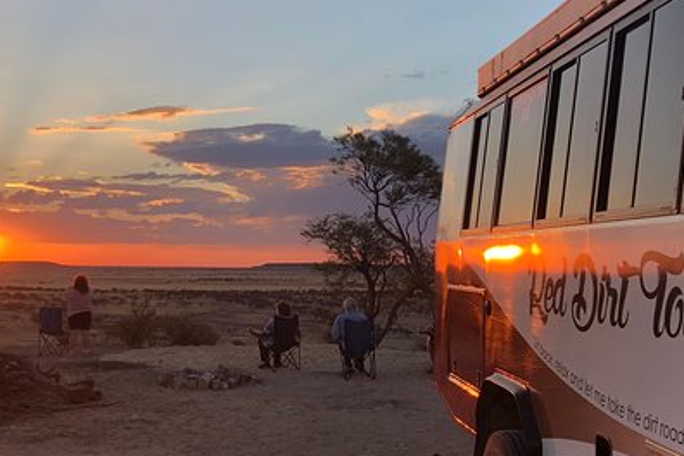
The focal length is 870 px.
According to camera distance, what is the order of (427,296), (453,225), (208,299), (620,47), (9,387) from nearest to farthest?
(620,47), (453,225), (9,387), (427,296), (208,299)

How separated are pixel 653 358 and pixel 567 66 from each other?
196 cm

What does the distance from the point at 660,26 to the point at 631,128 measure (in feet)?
1.41

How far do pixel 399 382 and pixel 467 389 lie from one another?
8.81 meters

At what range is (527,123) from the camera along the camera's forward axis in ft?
17.1

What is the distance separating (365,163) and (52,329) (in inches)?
338

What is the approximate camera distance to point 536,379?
455 centimetres

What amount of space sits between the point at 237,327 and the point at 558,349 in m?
28.9

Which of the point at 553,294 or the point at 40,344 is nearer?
the point at 553,294

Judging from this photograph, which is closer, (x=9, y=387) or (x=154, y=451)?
(x=154, y=451)

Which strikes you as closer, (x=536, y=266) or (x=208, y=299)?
(x=536, y=266)

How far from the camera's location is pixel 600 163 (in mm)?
3908

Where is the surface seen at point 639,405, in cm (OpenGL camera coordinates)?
(111, -66, -325)

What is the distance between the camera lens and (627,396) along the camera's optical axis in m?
3.36

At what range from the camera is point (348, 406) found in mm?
12294

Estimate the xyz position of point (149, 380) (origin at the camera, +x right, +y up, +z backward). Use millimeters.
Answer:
(-3198, -2540, -14565)

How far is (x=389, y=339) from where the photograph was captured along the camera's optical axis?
84.0 feet

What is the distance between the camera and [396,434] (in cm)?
1039

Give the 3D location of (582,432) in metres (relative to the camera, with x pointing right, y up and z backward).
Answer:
(1.07, -0.91, -3.88)

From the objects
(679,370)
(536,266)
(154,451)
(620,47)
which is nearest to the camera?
(679,370)

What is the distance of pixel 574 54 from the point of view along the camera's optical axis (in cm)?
447

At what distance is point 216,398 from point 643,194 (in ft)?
34.0

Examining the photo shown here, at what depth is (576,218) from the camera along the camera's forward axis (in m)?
4.08
